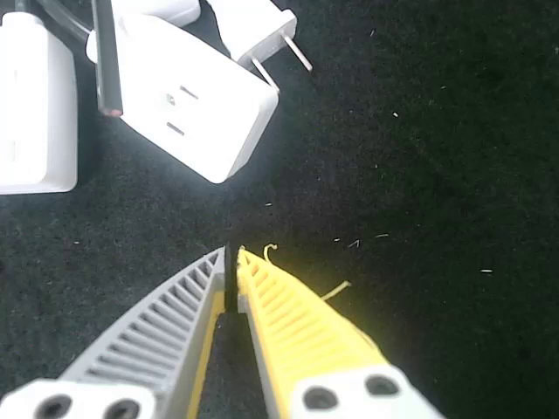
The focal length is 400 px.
From this vantage point, how far off is the spot at (504, 41) (millimetres)? Answer in JSON.
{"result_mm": 130}

At what distance from the camera does the spot at (18, 80) appear (millimetres)? Answer in JSON.
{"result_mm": 113}

I need the actual distance from the spot at (201, 233) to the white plastic two-slot socket block located at (188, 108), not the on-screen one. (Unit: millimetres) Answer in JSON.
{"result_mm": 39}

Need the closer of the spot at (185, 241) and the spot at (109, 341) to the camera. Answer in JSON.
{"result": "spot at (109, 341)"}

If you stretched a string from the spot at (109, 341) straight to the spot at (190, 272), how long would it be (millimetres)? Answer in JSON.
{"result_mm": 30}

How far from the camera would you say the spot at (190, 272) is (millimetres)? Answer in JSON.
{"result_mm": 111}

What depth would a depth sensor at the camera report for the white plastic two-slot socket block located at (188, 108) (millimetres)? Answer in JSON.
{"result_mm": 114}

